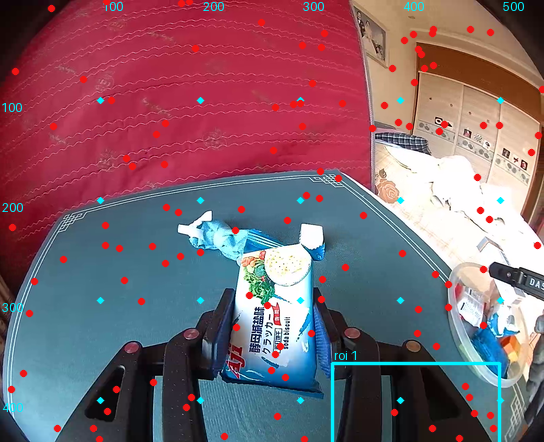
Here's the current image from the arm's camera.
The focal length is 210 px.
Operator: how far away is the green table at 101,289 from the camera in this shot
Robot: about 208 millimeters
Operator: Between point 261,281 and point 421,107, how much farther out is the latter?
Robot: about 2166 millimeters
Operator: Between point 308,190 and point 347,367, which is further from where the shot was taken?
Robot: point 308,190
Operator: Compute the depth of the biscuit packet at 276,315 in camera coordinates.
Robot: about 101 millimeters
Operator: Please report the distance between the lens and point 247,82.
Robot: about 486 millimeters
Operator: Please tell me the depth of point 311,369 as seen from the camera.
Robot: about 84 millimeters
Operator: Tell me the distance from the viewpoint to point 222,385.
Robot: about 151 millimeters
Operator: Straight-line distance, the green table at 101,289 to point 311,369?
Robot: about 280 millimeters
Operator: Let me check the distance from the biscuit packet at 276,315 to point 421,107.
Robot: about 3936 millimeters
